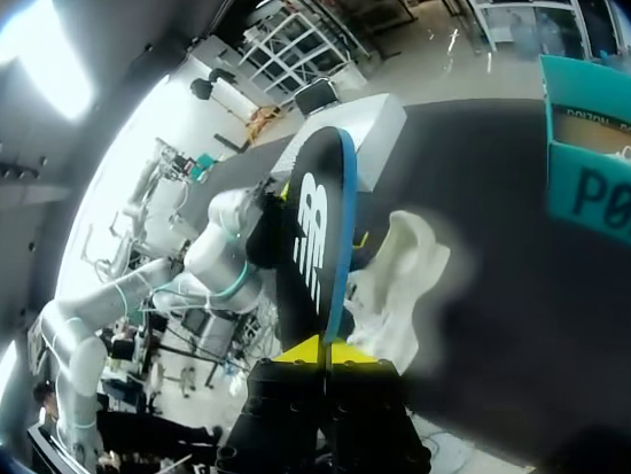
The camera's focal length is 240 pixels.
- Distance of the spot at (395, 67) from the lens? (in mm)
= 2562
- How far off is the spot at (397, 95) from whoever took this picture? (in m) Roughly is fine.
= 2.18
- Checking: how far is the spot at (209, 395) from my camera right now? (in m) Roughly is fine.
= 1.90
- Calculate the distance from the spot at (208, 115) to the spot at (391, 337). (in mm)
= 5190
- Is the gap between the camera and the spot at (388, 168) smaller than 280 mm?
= No.
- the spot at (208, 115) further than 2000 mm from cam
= Yes.
